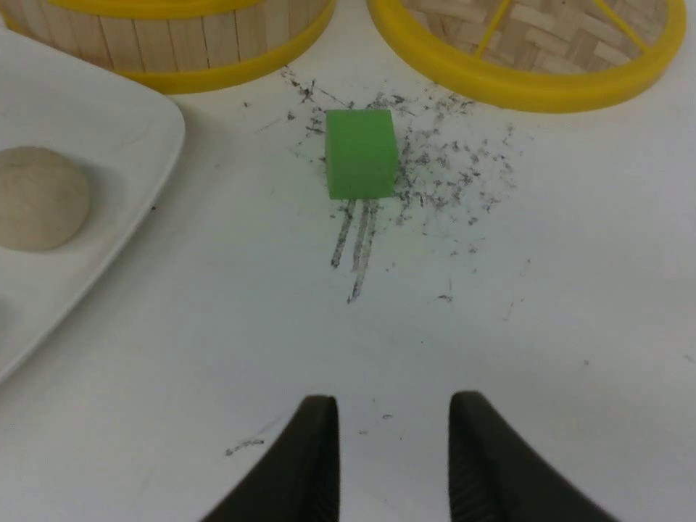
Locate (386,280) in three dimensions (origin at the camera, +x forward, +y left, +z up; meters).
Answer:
(0.332, -0.019, -0.010)

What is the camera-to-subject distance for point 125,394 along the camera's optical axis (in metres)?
0.291

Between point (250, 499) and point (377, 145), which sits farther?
point (377, 145)

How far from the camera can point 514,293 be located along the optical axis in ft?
1.088

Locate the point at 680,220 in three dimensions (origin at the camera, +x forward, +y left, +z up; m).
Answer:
(0.365, -0.186, 0.023)

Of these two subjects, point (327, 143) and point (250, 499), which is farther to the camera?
point (327, 143)

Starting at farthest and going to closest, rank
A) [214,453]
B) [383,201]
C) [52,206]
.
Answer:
1. [383,201]
2. [52,206]
3. [214,453]

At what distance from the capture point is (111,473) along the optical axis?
27.2 centimetres

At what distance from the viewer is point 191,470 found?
0.274m

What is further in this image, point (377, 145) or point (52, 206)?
point (377, 145)

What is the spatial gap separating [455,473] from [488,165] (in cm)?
29.3

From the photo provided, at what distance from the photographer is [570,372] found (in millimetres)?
309

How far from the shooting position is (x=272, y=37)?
0.393 metres

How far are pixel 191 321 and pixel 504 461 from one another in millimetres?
243

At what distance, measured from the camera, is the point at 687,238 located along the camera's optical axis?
35.9 centimetres

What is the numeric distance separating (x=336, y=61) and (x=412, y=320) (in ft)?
0.625

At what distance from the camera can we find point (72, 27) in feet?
1.202

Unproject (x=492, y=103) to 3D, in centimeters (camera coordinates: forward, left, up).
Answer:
(40.7, -9.0, 9.8)

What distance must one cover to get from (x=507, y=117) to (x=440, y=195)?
0.079 meters

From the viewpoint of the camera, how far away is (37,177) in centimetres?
30.2

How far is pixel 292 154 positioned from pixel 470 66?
4.86 inches

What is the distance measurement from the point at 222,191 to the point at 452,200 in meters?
0.126

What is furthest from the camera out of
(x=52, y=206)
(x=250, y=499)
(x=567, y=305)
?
(x=567, y=305)
